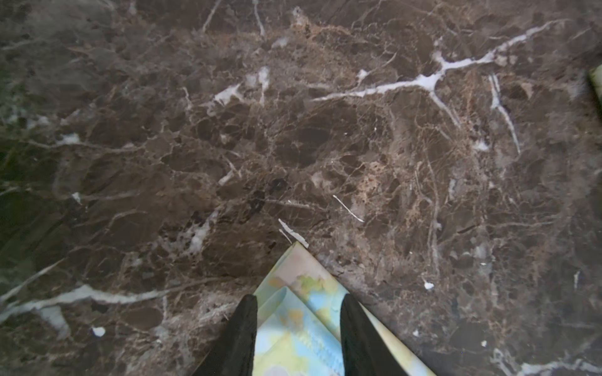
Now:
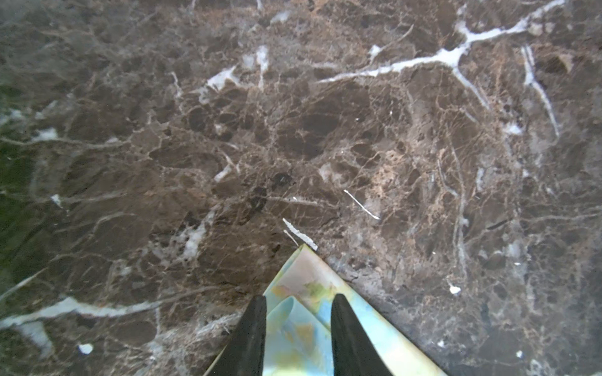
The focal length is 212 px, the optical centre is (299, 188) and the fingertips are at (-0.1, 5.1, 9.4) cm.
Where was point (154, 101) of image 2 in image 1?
[167, 112]
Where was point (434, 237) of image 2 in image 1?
[411, 238]
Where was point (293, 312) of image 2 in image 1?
[286, 300]
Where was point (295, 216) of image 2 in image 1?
[289, 217]
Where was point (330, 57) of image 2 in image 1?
[323, 79]
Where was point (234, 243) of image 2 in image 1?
[235, 239]
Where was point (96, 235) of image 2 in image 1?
[111, 229]
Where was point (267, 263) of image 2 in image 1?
[264, 258]
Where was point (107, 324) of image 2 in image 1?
[118, 309]
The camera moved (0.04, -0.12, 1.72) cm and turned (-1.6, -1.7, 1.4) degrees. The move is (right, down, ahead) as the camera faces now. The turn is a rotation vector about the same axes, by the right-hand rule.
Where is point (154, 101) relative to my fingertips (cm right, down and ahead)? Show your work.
In image 1: (167, 112)
Lens distortion: small
Without the rotation = (167, 112) rotated by (1.6, 1.7, -1.4) degrees = (172, 110)
Shift in x = 172 - 154 = 18 px
Pixels from centre = 172 - 299 = -127 px
Depth = (focal length * move right - pixels from centre * move ahead) / shift = (212 * 0.04 - (-127) * 1.72) / 18 = (8.48 - (-218.44)) / 18 = 226.92 / 18 = 12.6 cm
Right of the camera ≈ -8.6 cm
Down from the camera ≈ -4.9 cm
Offset = (right, down, depth) - fingertips = (-8.6, -4.9, 12.6) - (-0.1, 5.1, 9.4) = (-8.5, -10.0, 3.2) cm
Between the fingers? no
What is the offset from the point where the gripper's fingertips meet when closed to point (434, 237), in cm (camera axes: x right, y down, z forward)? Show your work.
In image 1: (411, 238)
Lens distortion: small
Without the rotation = (411, 238) rotated by (1.6, 1.7, -1.4) degrees = (420, 230)
Shift in x = 420 - 434 = -14 px
Pixels from centre = 420 - 299 = 121 px
Depth = (focal length * move right - pixels from centre * move ahead) / shift = (212 * 0.04 - 121 * 1.72) / (-14) = (8.48 - 208.12) / (-14) = -199.64 / (-14) = 14.3 cm
Right of the camera ≈ 9.2 cm
Down from the camera ≈ 3.1 cm
Offset = (right, down, depth) - fingertips = (9.2, 3.1, 14.3) - (-0.1, 5.1, 9.4) = (9.3, -2.0, 4.9) cm
Between the fingers? no
